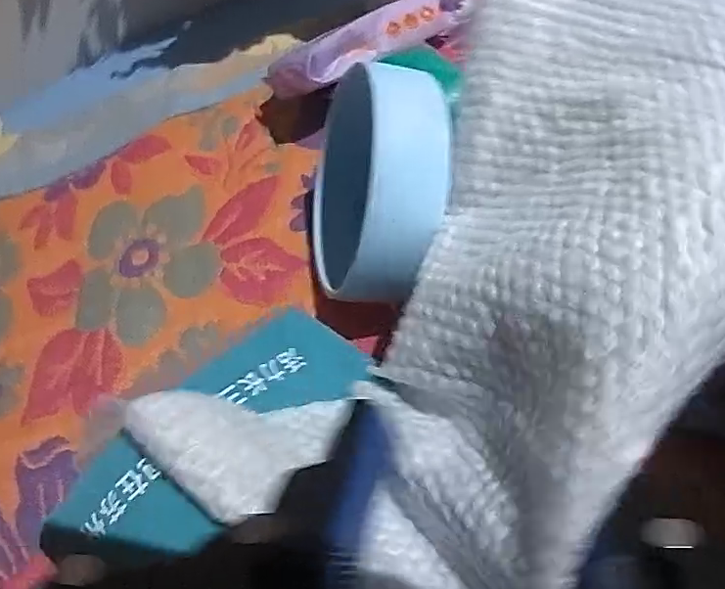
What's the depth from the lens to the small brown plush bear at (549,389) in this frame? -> No small brown plush bear in this image
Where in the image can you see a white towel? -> (596,216)
